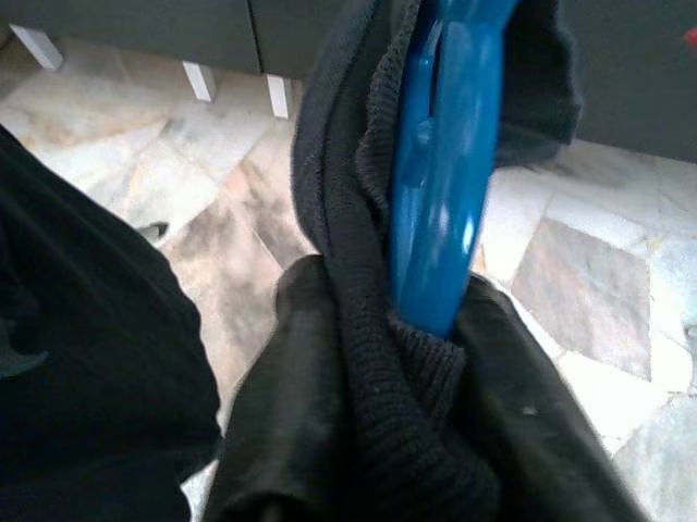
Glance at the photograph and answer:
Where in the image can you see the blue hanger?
(442, 196)

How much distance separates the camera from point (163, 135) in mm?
1020

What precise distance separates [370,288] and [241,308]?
832 millimetres

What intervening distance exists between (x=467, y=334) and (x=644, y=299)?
999mm

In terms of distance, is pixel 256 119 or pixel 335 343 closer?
pixel 335 343

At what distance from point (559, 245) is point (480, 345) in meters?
0.960

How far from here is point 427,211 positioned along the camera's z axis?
6.2cm

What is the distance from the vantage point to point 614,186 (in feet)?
3.237

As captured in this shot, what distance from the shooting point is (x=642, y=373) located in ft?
2.696

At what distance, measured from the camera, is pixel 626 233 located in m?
0.941

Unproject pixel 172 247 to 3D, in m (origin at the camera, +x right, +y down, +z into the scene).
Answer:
(-0.375, -0.029, 0.915)

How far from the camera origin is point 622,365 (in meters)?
0.828

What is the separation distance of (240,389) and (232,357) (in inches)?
32.02

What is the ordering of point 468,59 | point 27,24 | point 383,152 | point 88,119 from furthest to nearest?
point 88,119 → point 27,24 → point 383,152 → point 468,59

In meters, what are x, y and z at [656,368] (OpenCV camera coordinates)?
(0.572, 0.202, 0.827)

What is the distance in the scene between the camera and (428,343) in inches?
2.39

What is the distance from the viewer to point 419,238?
0.062 m
